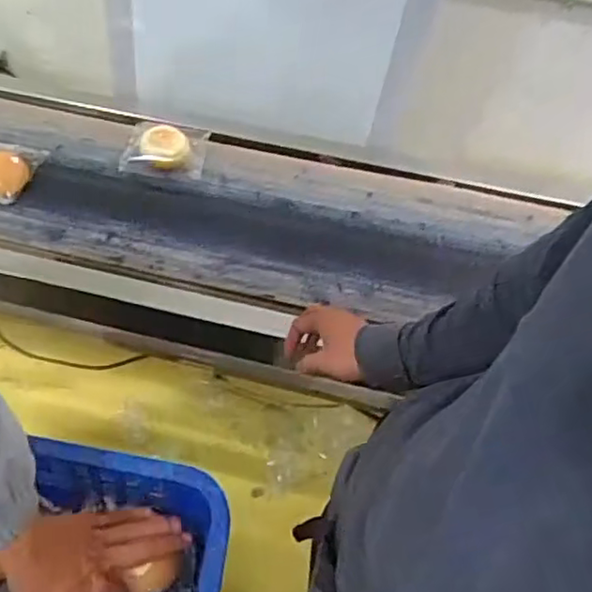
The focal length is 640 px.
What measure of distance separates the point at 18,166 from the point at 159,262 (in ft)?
0.88

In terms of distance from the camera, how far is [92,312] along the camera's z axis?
0.85 metres

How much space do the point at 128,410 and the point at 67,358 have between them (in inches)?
8.24

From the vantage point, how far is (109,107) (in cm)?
107.3

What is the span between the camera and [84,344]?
58.89 inches

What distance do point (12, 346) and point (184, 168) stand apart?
0.84 metres

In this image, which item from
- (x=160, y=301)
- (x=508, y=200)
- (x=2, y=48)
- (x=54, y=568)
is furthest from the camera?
(x=2, y=48)

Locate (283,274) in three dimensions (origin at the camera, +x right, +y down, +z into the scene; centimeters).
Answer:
(-1.8, -3.1, 91.0)

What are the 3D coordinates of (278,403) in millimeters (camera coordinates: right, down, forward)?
(-46, 261, 1577)

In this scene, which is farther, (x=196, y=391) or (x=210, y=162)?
(x=196, y=391)

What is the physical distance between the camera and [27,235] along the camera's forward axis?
89.7 cm

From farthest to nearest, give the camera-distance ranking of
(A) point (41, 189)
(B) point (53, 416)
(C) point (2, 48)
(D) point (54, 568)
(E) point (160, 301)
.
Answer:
(C) point (2, 48), (B) point (53, 416), (A) point (41, 189), (E) point (160, 301), (D) point (54, 568)

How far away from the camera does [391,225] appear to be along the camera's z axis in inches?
38.19

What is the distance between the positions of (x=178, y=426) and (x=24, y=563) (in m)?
0.98

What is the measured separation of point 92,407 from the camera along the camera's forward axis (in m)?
1.51

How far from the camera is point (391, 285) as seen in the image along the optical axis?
90.5 cm

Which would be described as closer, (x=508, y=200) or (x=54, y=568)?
(x=54, y=568)

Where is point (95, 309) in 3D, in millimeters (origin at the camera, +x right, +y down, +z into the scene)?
(-273, 18, 846)

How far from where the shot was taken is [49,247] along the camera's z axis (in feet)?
2.93

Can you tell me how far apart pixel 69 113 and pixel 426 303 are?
682 mm

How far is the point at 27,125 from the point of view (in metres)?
1.03

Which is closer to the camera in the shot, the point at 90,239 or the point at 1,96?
the point at 90,239

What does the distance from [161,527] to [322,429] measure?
939 millimetres
